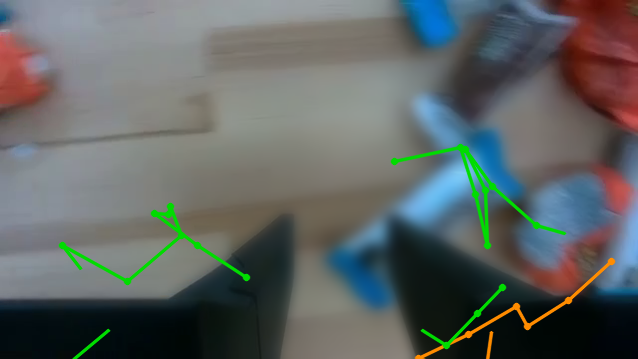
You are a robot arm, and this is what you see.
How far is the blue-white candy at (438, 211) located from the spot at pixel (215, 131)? 101 mm
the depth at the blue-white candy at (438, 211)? 137 mm
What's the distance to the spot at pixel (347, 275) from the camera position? 139 mm
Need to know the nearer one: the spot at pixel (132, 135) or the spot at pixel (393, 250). The spot at pixel (393, 250)
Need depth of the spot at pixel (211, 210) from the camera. 142 mm
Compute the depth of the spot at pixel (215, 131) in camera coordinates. 140 mm
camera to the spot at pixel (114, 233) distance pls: 139 mm
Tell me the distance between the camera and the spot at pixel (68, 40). 132 mm
